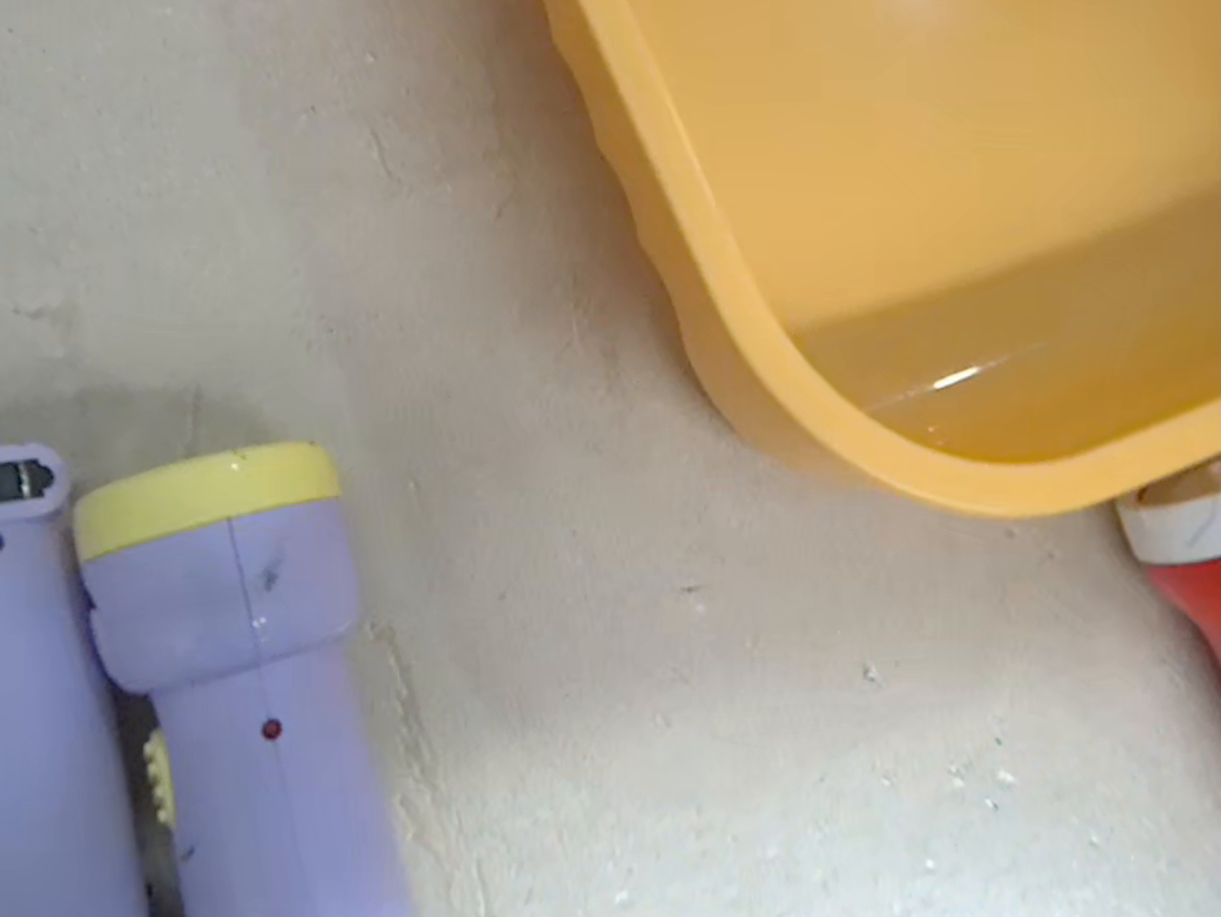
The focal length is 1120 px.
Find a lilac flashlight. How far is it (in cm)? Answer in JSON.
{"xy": [223, 603], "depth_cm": 17.8}
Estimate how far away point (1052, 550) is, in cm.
24.8
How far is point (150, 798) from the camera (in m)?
0.196
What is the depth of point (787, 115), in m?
0.256
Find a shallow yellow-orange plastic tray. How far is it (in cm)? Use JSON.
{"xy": [1166, 20], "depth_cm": 27.6}
